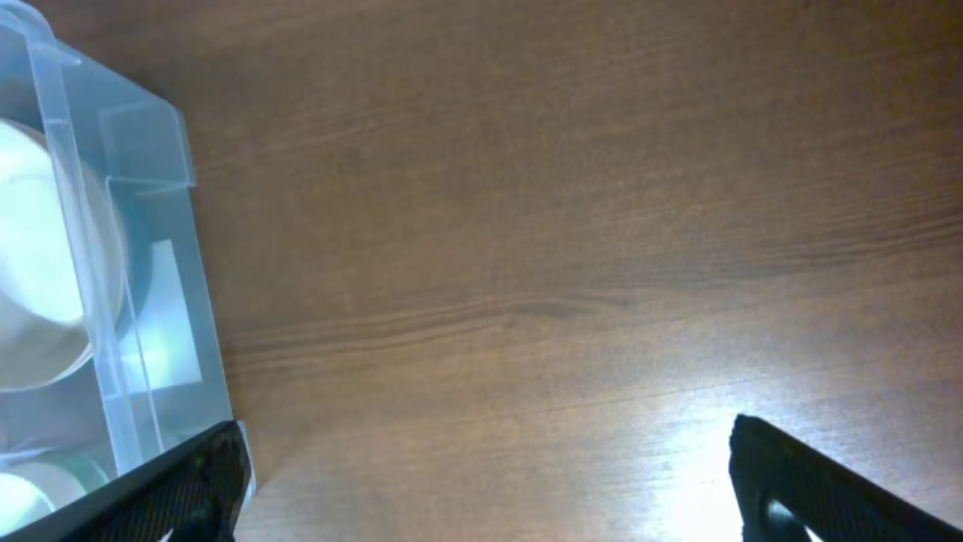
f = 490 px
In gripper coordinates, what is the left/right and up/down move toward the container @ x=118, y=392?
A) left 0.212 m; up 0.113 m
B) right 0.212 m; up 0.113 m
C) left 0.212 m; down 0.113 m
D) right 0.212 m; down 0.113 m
C
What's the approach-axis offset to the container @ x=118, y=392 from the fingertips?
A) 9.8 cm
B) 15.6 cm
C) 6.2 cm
B
